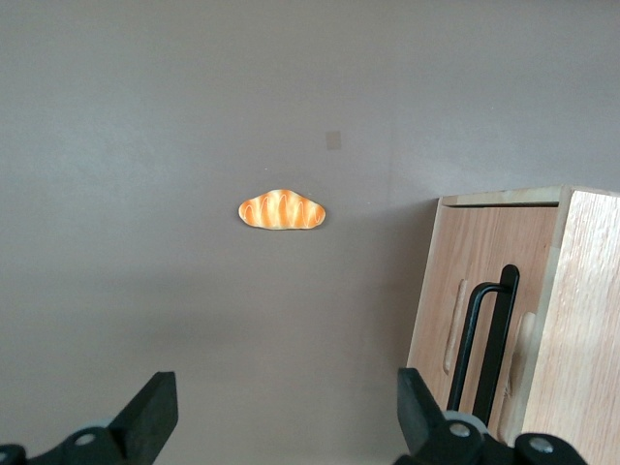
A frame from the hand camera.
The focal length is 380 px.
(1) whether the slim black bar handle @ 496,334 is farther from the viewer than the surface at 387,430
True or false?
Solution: false
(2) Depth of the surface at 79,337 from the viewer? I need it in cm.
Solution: 63.7 centimeters
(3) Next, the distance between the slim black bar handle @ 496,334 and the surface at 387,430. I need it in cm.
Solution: 37.1 centimeters
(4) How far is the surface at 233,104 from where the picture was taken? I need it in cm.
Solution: 60.2 centimeters
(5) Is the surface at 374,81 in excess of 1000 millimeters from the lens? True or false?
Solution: false
